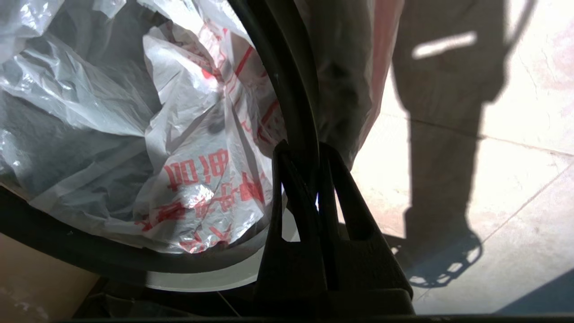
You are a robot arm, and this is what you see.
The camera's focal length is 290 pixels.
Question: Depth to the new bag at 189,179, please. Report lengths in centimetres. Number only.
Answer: 18.4

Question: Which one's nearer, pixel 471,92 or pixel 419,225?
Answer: pixel 471,92

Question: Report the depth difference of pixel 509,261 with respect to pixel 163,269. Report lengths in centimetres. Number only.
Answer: 37.9

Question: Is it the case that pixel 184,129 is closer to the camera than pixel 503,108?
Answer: Yes.

